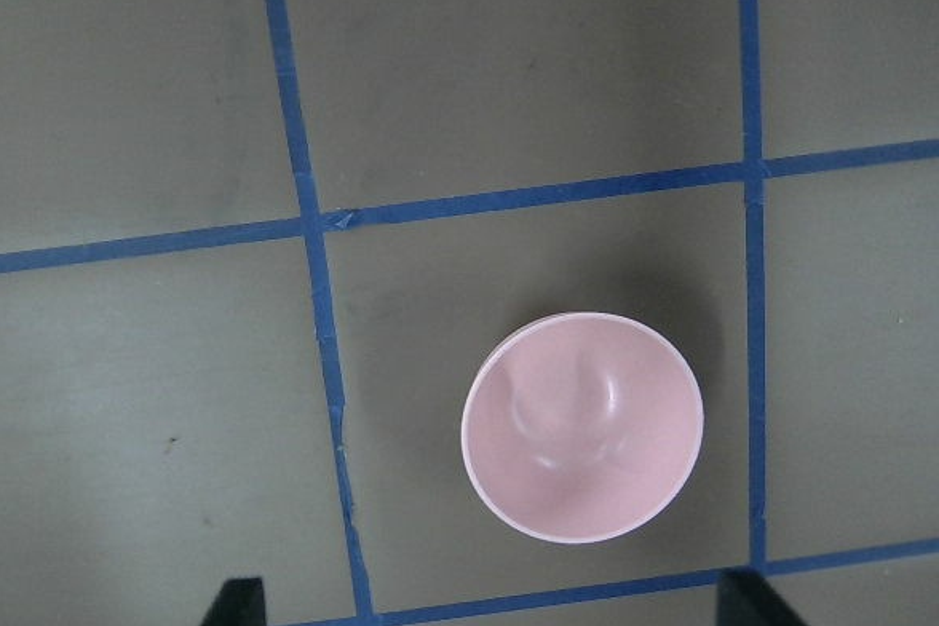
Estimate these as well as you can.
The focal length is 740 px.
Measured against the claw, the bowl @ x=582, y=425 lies right.
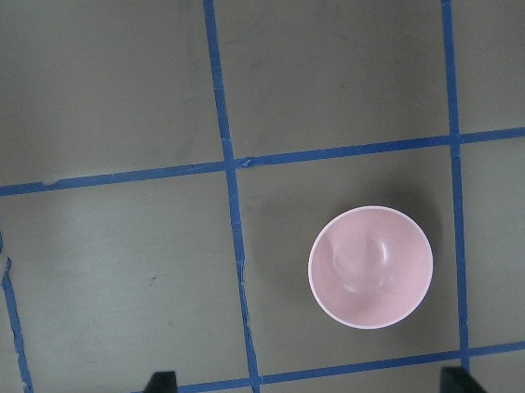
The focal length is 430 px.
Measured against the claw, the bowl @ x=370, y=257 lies right.
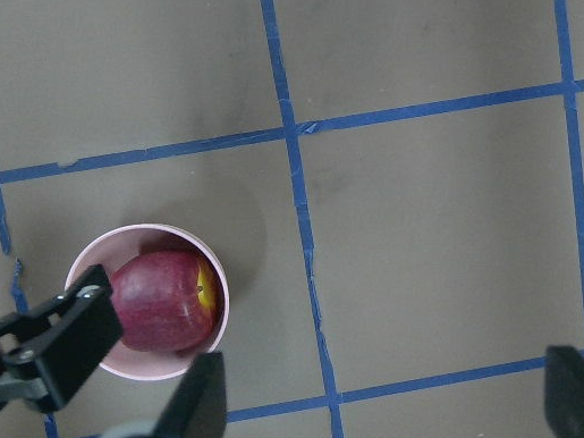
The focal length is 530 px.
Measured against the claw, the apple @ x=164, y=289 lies left.
